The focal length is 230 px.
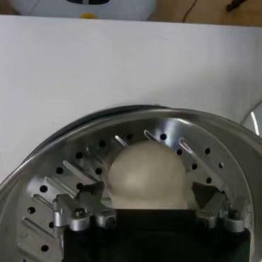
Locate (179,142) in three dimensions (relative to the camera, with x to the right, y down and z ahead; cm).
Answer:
(5.1, 1.2, 24.7)

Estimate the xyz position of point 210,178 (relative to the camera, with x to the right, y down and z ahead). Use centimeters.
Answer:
(9.1, 5.4, 26.1)

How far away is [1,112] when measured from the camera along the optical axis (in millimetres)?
342

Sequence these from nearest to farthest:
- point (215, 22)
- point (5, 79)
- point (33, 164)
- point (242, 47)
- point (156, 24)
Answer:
point (33, 164) < point (5, 79) < point (156, 24) < point (242, 47) < point (215, 22)

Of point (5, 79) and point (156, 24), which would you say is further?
point (156, 24)

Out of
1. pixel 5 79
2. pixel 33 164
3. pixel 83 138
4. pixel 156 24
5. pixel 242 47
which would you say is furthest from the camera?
pixel 242 47

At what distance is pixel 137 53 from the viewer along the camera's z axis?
375mm

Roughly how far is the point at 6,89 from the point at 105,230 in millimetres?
284

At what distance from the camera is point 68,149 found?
0.721 feet

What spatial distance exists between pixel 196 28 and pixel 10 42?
0.292m

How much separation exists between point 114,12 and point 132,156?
0.743 metres

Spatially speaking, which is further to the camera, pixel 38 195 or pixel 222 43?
pixel 222 43

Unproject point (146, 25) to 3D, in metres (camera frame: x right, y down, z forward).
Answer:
(0.025, -0.168, 0.374)

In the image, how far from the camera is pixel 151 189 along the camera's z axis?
227mm

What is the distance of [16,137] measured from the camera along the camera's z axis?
13.78 inches

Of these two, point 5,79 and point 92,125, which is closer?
point 92,125

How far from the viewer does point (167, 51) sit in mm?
385

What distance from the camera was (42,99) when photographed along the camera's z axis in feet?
1.155

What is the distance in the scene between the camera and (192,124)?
246mm

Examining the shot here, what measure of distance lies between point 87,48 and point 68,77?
0.054 meters

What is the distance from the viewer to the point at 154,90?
38.7cm

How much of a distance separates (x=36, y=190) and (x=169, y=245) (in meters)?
0.144

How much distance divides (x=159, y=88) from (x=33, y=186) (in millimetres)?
252
